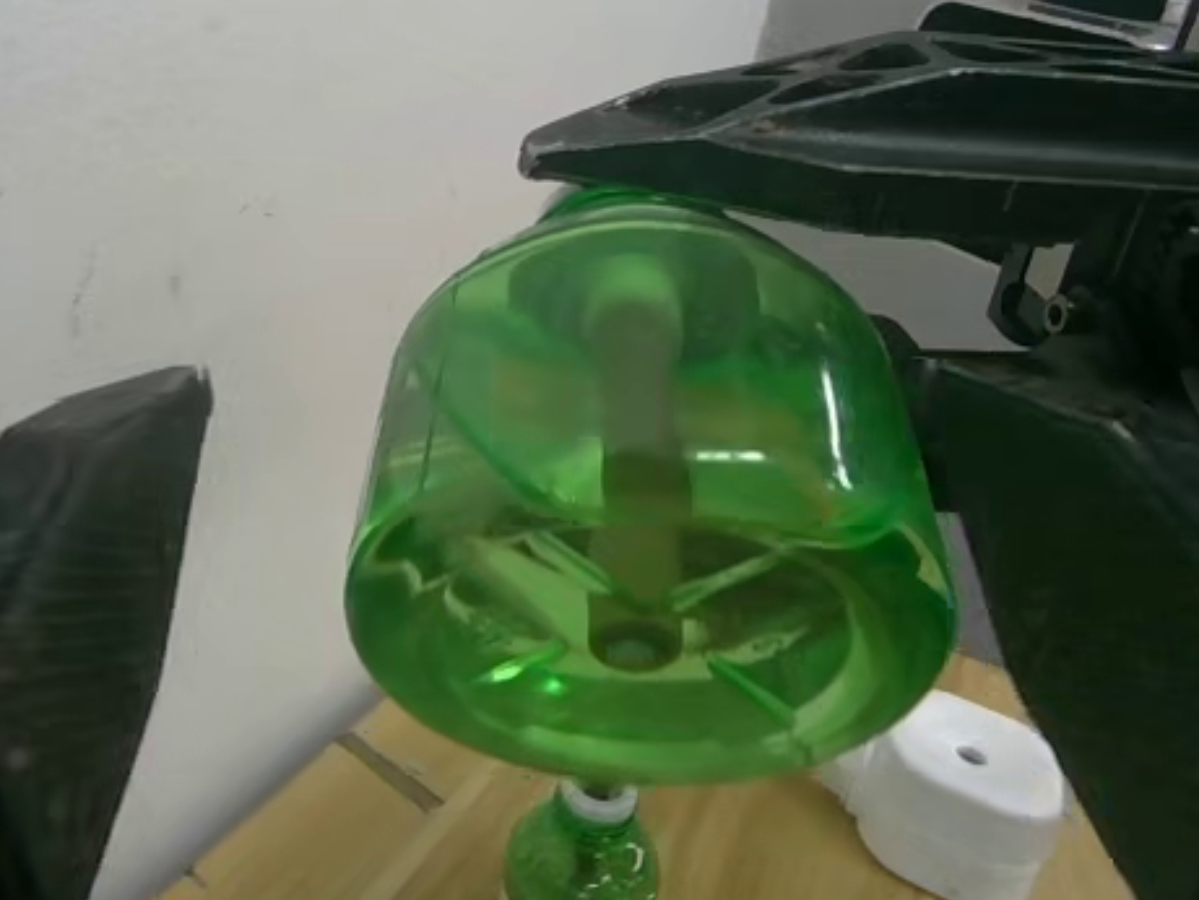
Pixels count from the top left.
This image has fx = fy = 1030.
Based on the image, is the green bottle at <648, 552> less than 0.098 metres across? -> Yes.
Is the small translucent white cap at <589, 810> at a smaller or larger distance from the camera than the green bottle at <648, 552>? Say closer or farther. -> Farther.
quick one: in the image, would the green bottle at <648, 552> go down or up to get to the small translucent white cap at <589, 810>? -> Down.
